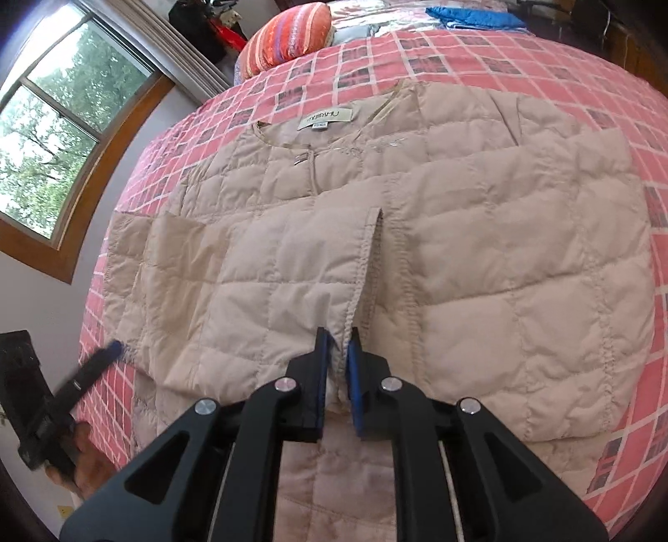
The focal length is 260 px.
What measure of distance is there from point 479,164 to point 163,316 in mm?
285

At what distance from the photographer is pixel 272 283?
0.154 metres

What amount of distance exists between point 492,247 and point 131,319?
0.307 m

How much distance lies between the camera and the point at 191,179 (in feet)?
0.953

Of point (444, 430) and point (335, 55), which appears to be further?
point (335, 55)

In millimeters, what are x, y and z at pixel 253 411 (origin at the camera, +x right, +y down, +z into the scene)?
(-24, 40, 64)

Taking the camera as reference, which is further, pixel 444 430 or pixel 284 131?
pixel 284 131

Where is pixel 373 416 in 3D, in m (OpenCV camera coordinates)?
(0.012, 0.045, 0.071)

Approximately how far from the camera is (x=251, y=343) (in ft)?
0.477

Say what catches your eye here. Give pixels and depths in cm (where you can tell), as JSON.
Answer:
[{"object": "beige quilted jacket", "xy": [479, 249], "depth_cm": 14.5}, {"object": "pink plaid bed cover", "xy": [542, 75]}, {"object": "blue cloth", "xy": [471, 18]}, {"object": "window", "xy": [54, 116]}, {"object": "striped orange pillow", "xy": [288, 37]}]

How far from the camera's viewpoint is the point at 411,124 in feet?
0.603

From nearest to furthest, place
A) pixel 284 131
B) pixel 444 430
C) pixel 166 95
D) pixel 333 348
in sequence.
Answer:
pixel 444 430
pixel 333 348
pixel 284 131
pixel 166 95

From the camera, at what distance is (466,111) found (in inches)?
6.80

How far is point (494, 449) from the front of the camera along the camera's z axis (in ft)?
0.162

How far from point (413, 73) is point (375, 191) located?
20.9 centimetres

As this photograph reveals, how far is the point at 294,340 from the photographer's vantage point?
0.133 metres

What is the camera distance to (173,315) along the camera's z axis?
0.615ft

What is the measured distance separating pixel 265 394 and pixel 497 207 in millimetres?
174
